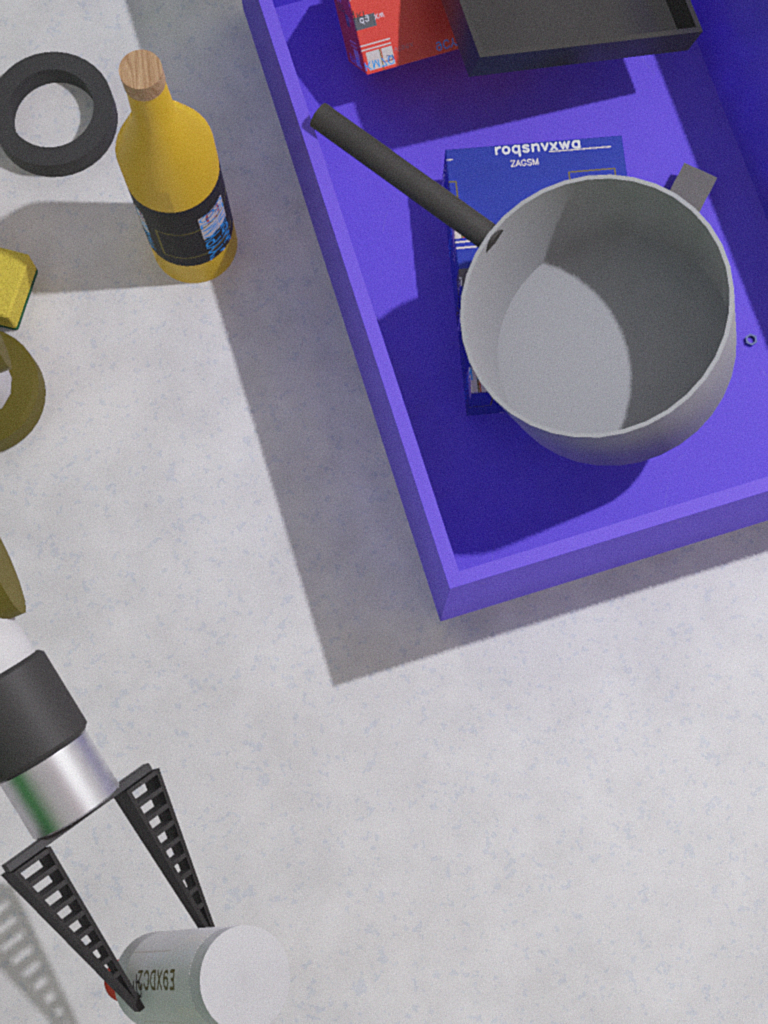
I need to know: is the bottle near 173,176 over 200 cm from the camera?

No.

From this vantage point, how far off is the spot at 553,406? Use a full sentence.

The z-distance from the camera to the spot at 553,406 is 116.0 cm.

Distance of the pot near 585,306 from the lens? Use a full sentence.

The camera is separated from the pot near 585,306 by 116.7 cm.

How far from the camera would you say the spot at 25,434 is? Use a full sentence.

From the viewpoint of this photo, the spot at 25,434 is 123.4 cm away.

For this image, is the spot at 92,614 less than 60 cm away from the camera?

No.

